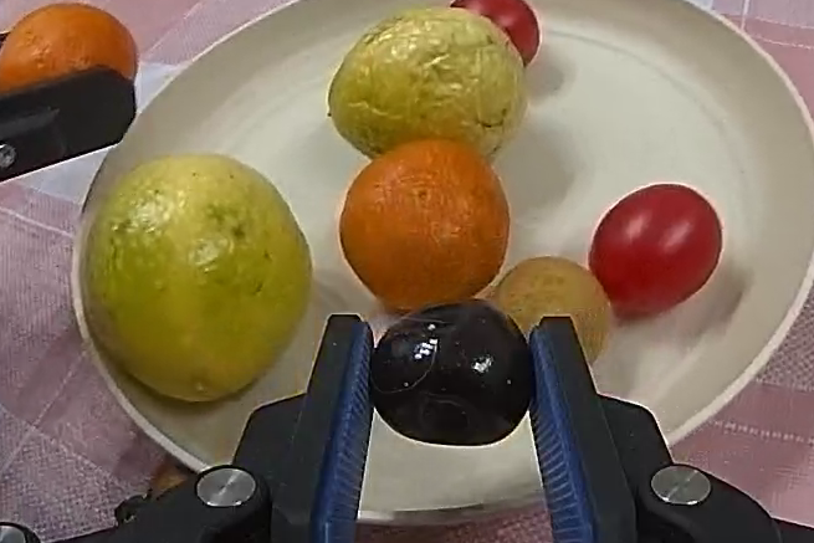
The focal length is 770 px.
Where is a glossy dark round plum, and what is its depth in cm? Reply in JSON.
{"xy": [449, 372], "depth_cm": 11.2}
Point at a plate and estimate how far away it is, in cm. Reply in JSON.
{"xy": [643, 86], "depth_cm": 22.8}
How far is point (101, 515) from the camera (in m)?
0.155
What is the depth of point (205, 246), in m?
0.146
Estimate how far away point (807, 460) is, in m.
0.142
